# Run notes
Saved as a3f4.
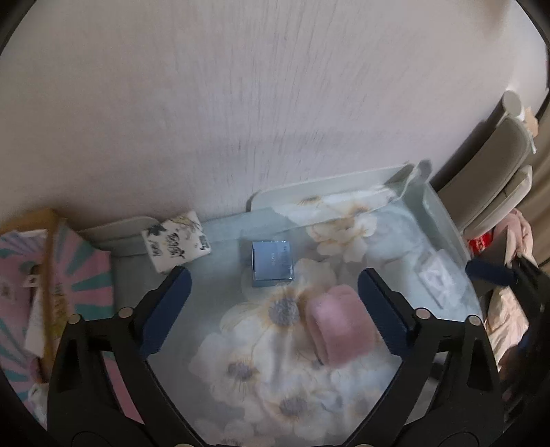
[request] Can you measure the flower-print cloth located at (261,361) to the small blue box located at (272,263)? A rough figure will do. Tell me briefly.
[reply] It comes to 10 cm.
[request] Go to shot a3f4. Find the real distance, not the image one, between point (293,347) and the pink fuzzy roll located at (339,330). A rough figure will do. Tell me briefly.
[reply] About 5 cm.
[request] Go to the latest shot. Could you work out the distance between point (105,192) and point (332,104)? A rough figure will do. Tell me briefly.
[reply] roughly 19 cm
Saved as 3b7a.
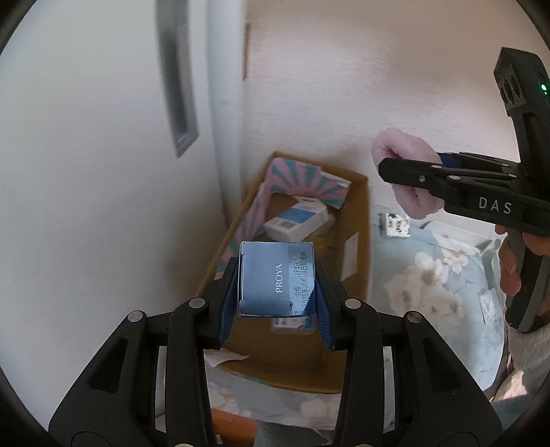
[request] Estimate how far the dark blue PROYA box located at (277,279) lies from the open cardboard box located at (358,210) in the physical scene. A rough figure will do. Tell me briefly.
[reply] Best guess: 28 cm.
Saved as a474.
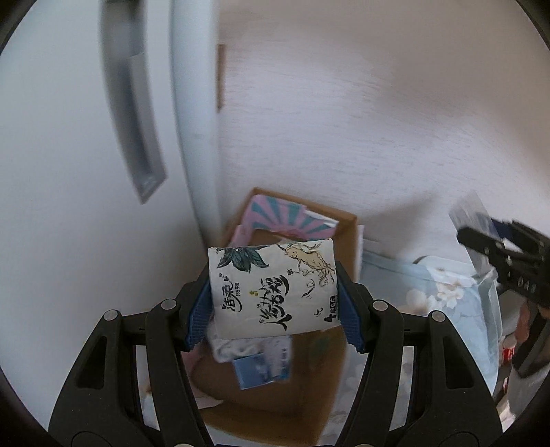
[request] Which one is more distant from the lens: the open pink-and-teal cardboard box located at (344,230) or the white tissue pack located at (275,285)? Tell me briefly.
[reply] The open pink-and-teal cardboard box lies farther out.
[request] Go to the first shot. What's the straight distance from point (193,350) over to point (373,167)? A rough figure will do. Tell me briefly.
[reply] It comes to 30 cm.
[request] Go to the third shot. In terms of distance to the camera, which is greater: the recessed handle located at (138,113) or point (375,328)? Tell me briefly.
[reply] I think the recessed handle located at (138,113).
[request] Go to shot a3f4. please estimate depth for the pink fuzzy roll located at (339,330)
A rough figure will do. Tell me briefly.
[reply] Looks like 16 cm.
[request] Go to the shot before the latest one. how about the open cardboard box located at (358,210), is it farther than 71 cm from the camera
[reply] no
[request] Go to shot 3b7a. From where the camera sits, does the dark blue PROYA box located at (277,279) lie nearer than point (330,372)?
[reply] yes
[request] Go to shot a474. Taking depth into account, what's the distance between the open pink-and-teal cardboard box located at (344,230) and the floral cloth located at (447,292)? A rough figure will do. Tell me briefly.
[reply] Straight line: 34 cm.
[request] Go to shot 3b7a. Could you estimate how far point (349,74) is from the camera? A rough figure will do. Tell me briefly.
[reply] It's about 22 cm away.
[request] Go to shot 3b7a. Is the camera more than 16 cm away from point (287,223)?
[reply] yes
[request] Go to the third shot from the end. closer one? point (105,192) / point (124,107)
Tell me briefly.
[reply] Point (124,107), by the look of it.
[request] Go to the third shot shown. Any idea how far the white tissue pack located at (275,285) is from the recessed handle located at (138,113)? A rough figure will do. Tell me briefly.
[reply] Around 23 cm, point to point.
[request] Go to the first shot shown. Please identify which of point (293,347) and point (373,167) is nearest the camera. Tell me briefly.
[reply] Pretty sure it's point (293,347).
